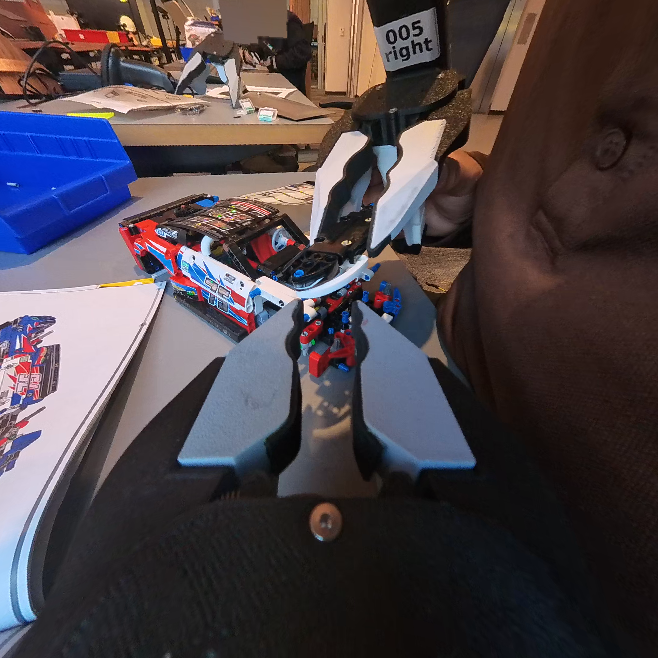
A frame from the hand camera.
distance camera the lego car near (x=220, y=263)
about 23.7 centimetres
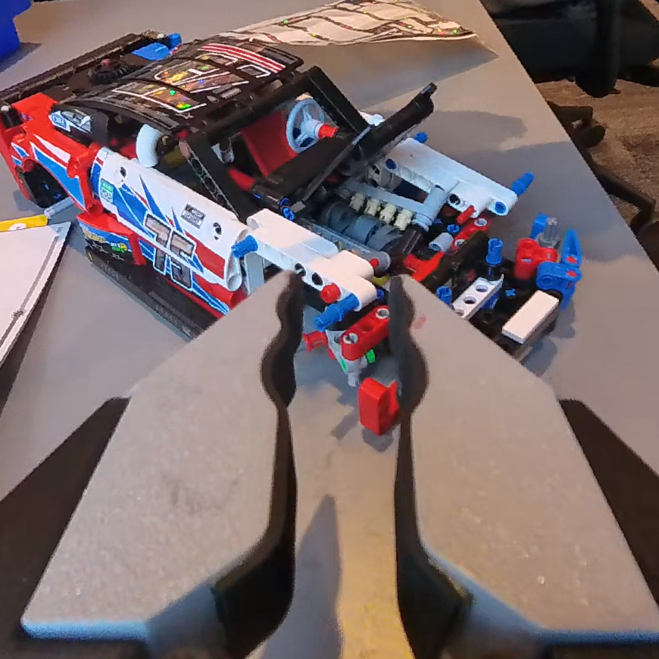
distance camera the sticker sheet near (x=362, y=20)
about 42.5 centimetres
